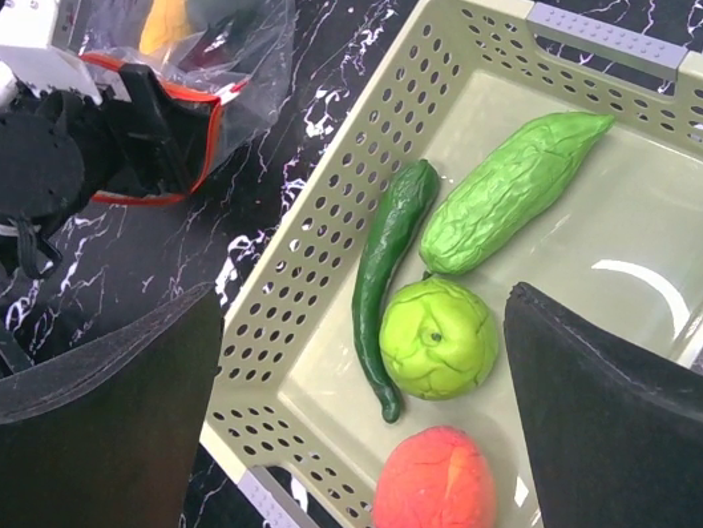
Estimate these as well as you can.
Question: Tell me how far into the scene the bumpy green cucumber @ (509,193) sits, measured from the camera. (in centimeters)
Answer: 31.9 cm

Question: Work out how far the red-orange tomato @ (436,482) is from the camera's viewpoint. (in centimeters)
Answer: 28.2 cm

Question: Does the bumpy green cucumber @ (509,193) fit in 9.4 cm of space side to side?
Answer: yep

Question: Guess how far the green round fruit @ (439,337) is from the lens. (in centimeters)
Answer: 29.3 cm

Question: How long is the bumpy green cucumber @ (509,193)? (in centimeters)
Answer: 12.7 cm

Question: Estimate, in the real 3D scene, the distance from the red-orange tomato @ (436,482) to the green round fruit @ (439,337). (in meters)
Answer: 0.070 m

